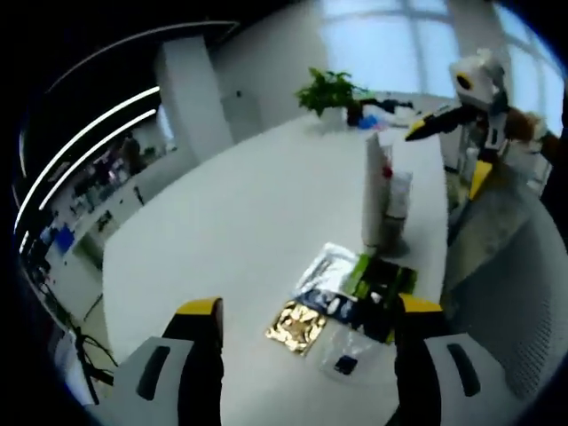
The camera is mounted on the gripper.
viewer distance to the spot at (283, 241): 0.35 m
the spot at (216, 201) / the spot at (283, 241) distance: 0.32 m
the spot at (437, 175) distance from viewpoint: 0.42 m
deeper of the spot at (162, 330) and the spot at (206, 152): the spot at (206, 152)
